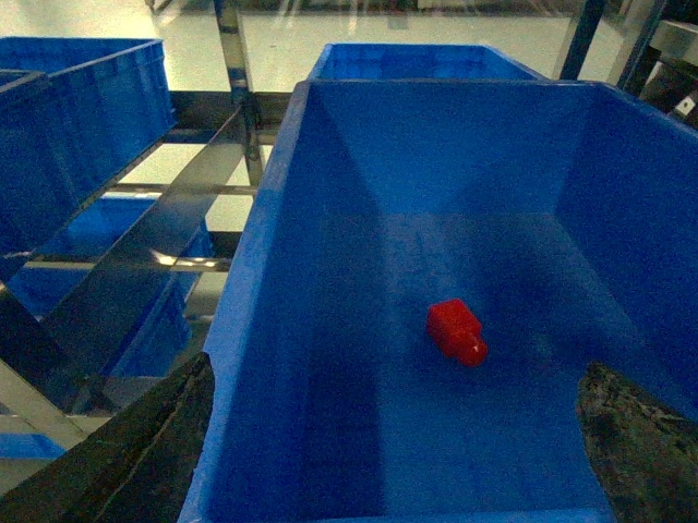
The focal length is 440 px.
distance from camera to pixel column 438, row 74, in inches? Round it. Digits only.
35
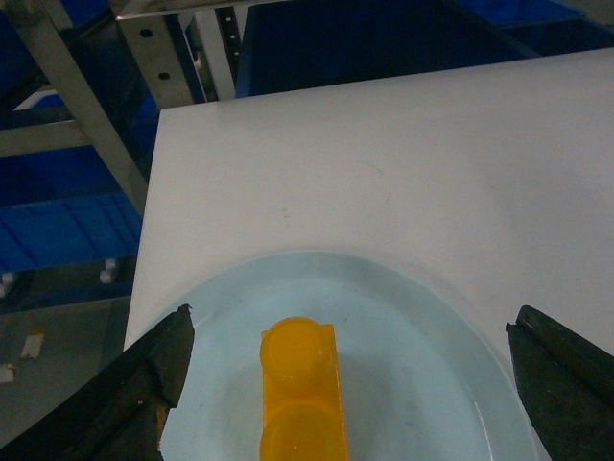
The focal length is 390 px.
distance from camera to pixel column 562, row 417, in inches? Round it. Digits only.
3
